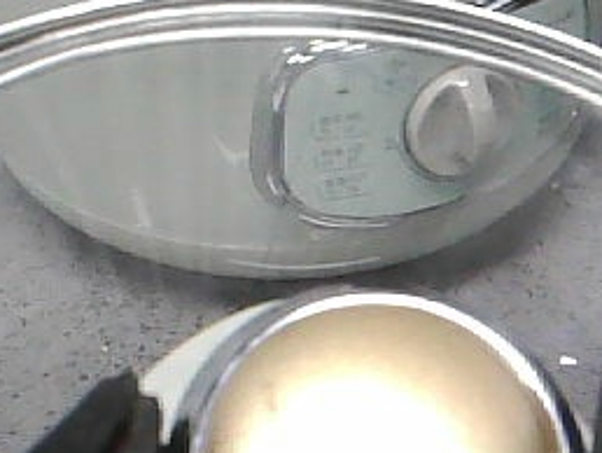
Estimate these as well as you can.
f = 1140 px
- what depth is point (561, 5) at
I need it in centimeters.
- Maybe 35.9 centimeters.
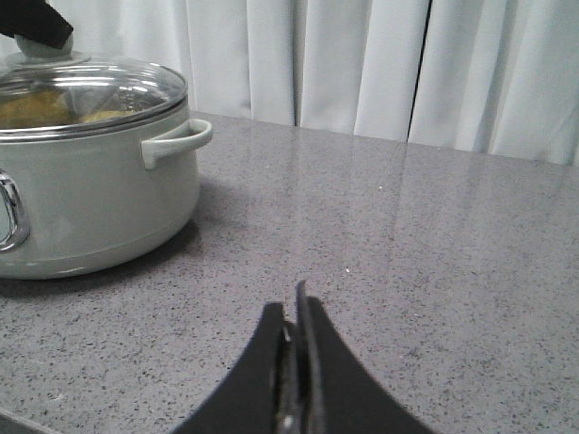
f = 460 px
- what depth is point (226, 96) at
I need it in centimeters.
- Maybe 85.6 centimeters.
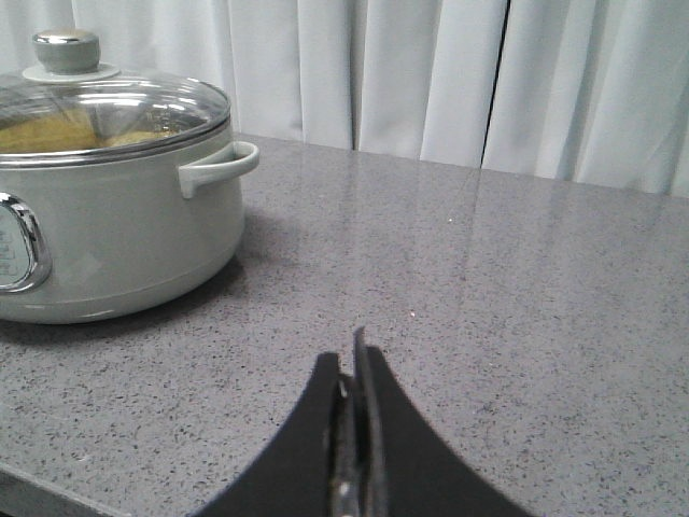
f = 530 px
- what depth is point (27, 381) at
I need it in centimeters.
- Maybe 35.2 centimeters.
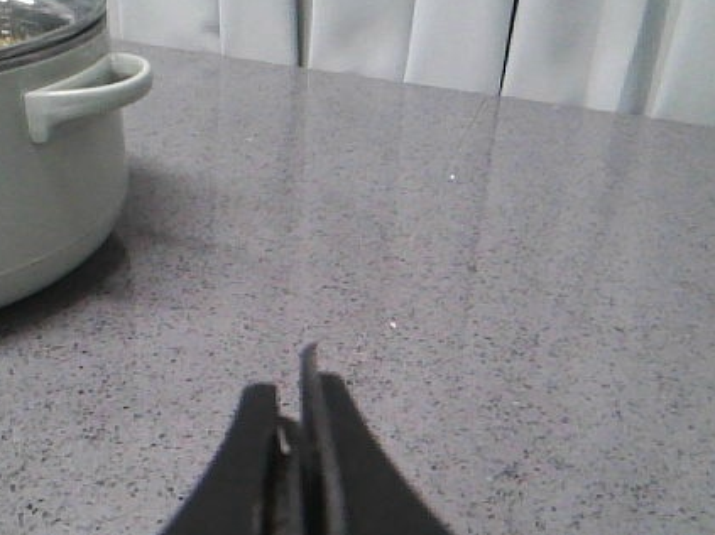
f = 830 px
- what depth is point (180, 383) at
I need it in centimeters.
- Maybe 38.5 centimeters.
